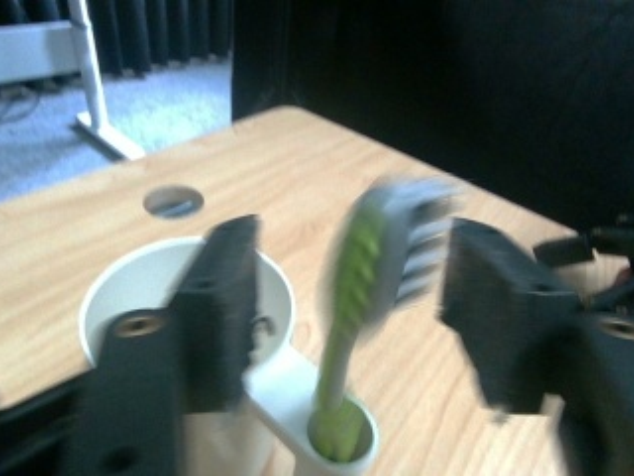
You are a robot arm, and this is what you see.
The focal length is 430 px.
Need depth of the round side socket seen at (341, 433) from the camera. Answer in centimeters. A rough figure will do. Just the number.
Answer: 12
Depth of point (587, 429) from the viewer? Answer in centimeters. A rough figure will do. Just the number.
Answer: 6
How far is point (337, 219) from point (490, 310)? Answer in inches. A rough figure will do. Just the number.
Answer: 12
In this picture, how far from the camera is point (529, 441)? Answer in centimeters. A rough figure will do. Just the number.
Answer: 24
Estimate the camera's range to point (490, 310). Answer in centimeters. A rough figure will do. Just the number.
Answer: 8
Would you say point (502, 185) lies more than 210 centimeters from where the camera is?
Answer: no
